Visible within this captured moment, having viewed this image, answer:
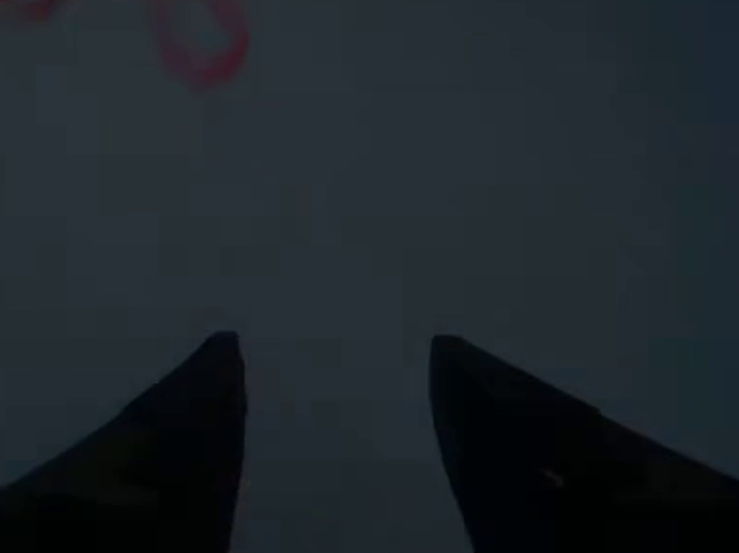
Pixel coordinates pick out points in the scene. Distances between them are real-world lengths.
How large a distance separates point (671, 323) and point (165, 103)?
217 mm

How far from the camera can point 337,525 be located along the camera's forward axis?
20.7cm

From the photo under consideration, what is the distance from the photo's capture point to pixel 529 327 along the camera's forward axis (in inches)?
9.55

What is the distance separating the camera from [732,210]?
0.899ft

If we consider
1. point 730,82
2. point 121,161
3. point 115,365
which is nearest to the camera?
point 115,365

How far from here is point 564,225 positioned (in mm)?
258

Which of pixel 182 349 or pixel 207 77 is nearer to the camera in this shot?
pixel 182 349

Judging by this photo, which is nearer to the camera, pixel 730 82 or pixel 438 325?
pixel 438 325

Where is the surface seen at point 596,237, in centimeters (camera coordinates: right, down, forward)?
(8.9, -1.6, 25.9)

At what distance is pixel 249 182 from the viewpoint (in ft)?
0.787

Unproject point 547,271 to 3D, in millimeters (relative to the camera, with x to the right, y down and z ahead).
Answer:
(68, -2, 251)

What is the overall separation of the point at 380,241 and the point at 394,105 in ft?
0.203

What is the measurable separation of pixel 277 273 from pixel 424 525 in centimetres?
10.1

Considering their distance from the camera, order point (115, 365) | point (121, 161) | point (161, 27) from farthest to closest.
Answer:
point (161, 27), point (121, 161), point (115, 365)

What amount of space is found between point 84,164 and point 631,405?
8.85 inches

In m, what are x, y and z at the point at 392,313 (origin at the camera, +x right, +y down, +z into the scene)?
(0.008, 0.014, 0.234)

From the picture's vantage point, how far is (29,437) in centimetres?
19.6

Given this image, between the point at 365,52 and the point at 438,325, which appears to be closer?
the point at 438,325

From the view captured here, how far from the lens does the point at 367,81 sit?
26.4 centimetres

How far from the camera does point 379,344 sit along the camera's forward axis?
230 millimetres

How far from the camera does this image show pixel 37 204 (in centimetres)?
22.1

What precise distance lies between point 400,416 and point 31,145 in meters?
0.176

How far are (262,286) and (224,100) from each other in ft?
0.270
